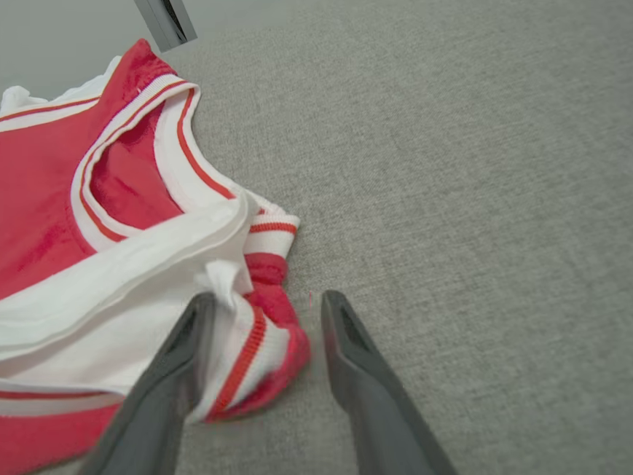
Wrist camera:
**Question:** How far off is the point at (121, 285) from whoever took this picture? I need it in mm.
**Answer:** About 96 millimeters from the camera.

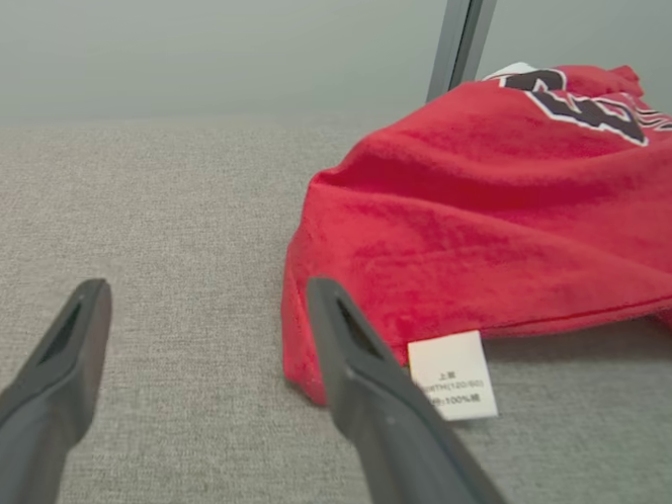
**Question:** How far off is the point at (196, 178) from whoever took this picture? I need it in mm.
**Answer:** About 302 millimeters from the camera.

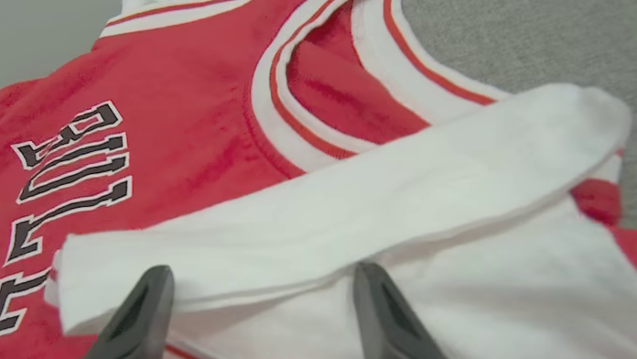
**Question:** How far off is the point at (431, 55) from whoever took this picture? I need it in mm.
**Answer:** About 177 millimeters from the camera.

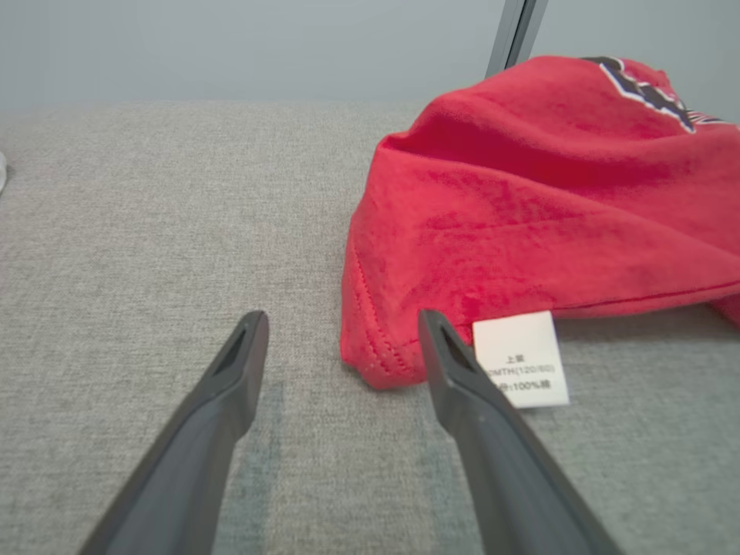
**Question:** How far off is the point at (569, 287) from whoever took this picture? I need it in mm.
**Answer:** About 131 millimeters from the camera.

